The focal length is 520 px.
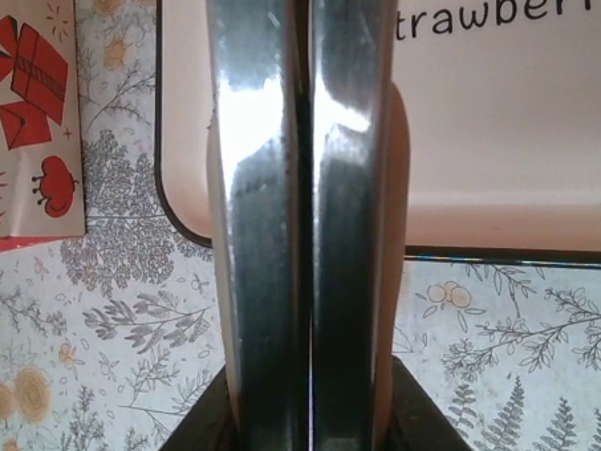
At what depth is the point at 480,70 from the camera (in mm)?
217

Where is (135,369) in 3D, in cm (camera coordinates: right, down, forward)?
(-10.3, 9.0, 32.4)

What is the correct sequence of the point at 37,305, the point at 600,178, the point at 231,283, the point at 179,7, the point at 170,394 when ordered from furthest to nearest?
1. the point at 37,305
2. the point at 170,394
3. the point at 179,7
4. the point at 600,178
5. the point at 231,283

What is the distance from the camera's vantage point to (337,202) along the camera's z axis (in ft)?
0.199

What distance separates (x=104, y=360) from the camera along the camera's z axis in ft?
1.110

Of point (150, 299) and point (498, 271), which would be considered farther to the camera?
point (150, 299)

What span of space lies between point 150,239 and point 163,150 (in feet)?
0.201

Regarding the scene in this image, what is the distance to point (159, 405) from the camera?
1.035ft

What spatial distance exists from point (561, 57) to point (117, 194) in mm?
258

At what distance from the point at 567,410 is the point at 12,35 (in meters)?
0.343

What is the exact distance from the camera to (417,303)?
0.236 m

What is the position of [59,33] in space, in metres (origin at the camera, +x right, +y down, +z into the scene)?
(-0.157, -0.124, 0.328)

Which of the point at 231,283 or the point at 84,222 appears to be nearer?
the point at 231,283

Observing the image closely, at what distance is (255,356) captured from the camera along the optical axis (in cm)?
6.7

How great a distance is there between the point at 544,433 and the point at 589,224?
0.087m

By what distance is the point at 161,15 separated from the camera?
0.929 feet

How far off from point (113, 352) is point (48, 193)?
0.109m

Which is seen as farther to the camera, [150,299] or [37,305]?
[37,305]

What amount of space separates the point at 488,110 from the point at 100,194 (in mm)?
244

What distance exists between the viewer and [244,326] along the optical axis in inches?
2.59

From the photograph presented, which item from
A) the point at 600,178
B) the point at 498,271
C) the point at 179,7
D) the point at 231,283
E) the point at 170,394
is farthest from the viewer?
the point at 170,394

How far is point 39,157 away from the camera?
1.011 ft

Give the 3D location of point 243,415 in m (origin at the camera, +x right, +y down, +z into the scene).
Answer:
(-0.008, 0.026, 0.071)
